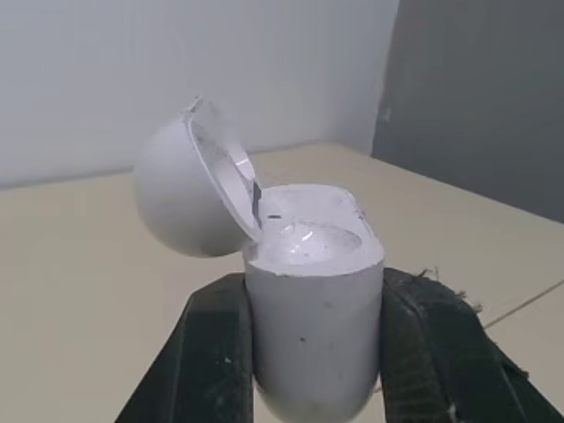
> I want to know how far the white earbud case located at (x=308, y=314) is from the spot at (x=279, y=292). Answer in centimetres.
about 0.5 centimetres
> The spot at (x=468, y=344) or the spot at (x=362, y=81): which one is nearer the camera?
the spot at (x=468, y=344)
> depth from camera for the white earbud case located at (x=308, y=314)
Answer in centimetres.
about 7.9 centimetres
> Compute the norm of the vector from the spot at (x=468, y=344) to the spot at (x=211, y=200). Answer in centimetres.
about 3.8 centimetres
